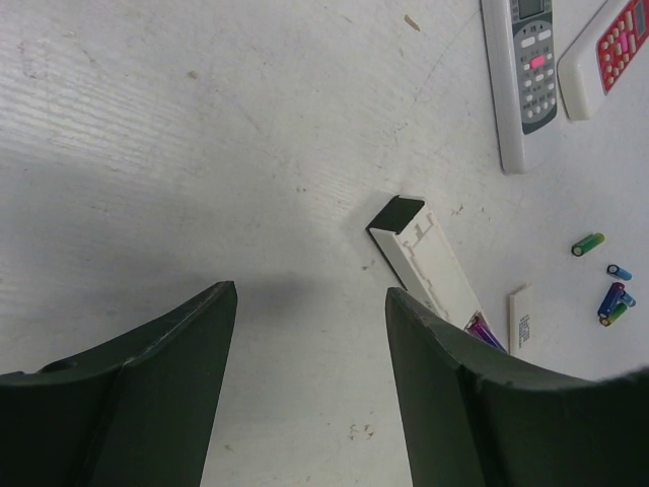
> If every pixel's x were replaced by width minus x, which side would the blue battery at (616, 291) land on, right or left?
Left
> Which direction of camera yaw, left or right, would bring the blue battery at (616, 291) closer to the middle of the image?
Right
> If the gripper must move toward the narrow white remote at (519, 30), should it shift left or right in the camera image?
Right
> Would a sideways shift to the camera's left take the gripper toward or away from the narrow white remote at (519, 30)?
Away from
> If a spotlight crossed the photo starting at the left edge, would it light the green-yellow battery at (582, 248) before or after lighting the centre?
After
